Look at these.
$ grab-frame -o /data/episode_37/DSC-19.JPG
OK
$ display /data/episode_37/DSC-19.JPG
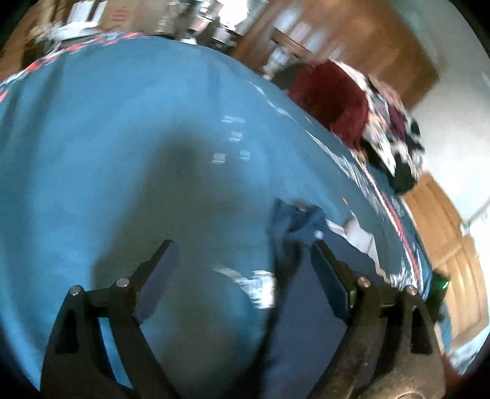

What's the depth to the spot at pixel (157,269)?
Roughly 77mm from the viewpoint.
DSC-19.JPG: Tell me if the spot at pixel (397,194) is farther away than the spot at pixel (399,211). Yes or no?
Yes.
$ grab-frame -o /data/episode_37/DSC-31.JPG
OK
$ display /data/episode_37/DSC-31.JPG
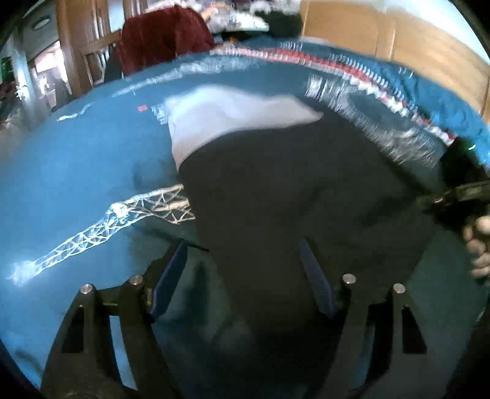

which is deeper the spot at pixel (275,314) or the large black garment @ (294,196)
Probably the large black garment @ (294,196).
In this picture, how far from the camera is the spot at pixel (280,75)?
The depth is 419mm.
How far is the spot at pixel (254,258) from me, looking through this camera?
Its depth is about 130mm.
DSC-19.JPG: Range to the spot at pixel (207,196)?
About 174mm.
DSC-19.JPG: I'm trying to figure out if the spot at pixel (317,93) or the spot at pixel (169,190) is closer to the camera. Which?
The spot at pixel (169,190), by the look of it.
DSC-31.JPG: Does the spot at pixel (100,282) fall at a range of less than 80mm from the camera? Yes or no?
No.
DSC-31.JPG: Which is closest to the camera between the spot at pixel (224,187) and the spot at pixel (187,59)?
The spot at pixel (224,187) is nearer the lens.
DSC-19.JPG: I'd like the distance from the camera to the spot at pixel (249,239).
Its depth is about 173mm.
